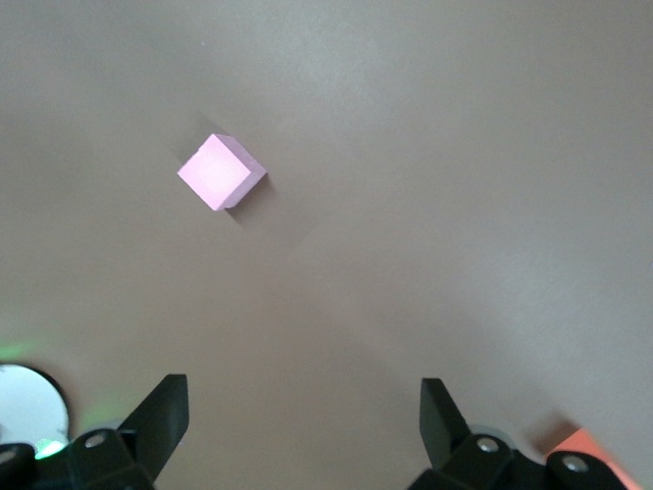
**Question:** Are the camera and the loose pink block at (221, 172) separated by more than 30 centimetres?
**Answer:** yes

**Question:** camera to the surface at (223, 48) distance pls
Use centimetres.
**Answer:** about 46.2 centimetres

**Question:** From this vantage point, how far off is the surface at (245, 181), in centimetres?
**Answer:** about 43.7 centimetres

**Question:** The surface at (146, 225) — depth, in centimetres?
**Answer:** about 51.8 centimetres

